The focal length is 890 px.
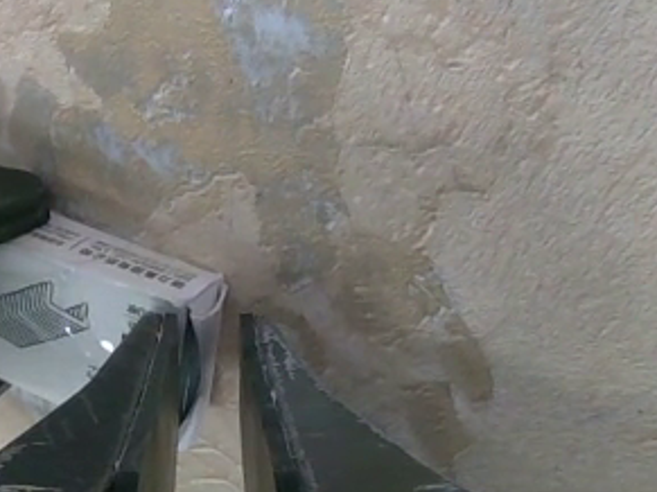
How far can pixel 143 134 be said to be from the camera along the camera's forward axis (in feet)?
0.501

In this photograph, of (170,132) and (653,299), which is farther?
(170,132)

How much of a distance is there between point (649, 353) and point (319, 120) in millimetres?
58

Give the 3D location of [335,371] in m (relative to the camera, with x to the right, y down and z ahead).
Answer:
(0.001, 0.021, 0.154)

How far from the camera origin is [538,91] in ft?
0.404

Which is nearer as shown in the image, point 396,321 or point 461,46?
point 461,46

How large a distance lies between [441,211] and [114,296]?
55 mm

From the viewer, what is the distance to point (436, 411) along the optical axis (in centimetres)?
14.8

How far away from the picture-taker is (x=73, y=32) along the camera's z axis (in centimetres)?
15.1

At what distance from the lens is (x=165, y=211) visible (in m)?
0.156

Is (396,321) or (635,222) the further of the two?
(396,321)

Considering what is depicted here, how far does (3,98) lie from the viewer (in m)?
0.163

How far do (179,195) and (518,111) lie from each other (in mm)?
60

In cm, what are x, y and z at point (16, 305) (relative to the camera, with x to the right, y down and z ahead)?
(-5.6, 1.1, 15.5)

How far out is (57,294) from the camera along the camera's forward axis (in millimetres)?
151

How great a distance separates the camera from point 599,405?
0.136m

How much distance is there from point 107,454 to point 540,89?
0.075 meters

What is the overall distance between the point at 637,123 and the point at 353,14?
1.63 inches

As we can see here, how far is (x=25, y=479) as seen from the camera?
7.7 centimetres

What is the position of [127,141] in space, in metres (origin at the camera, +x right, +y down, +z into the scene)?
(-0.036, -0.019, 0.155)

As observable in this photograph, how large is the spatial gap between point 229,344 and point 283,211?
30mm
